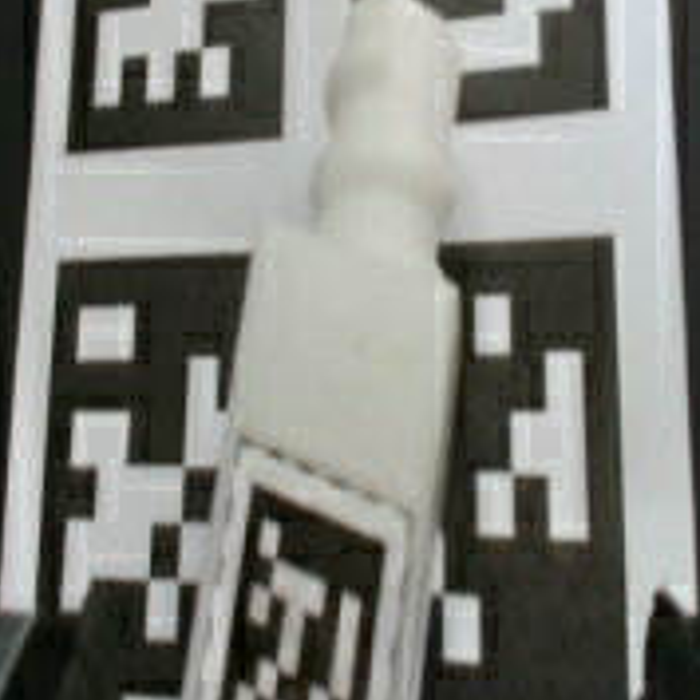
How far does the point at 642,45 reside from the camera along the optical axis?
113mm

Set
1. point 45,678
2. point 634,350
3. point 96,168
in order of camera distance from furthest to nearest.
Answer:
point 96,168 > point 634,350 > point 45,678

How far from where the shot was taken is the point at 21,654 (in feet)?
0.239

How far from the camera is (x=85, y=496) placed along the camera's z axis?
0.405 feet

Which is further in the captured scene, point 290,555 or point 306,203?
point 306,203

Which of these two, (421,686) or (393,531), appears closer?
(393,531)

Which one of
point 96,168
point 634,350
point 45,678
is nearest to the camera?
point 45,678

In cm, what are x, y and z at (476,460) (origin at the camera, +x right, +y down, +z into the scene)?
(2.2, 1.1, 11.0)

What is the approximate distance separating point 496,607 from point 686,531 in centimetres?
3.1

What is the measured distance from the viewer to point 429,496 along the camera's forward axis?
0.273 ft

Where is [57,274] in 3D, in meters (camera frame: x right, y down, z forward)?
(-0.061, -0.009, 0.130)

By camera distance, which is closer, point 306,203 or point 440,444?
point 440,444

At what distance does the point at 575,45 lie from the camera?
115mm

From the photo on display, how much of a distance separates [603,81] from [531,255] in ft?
0.073

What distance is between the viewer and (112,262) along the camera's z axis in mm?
128

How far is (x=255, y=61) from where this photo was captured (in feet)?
0.415

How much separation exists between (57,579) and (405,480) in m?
0.077

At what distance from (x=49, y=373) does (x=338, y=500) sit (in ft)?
0.242

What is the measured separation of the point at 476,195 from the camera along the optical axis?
11.5 cm

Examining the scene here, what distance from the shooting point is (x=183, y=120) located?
128 mm

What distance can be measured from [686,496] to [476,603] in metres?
0.036

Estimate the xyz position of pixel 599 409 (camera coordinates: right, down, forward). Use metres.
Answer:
(0.043, 0.006, 0.108)

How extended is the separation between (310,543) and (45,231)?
80mm
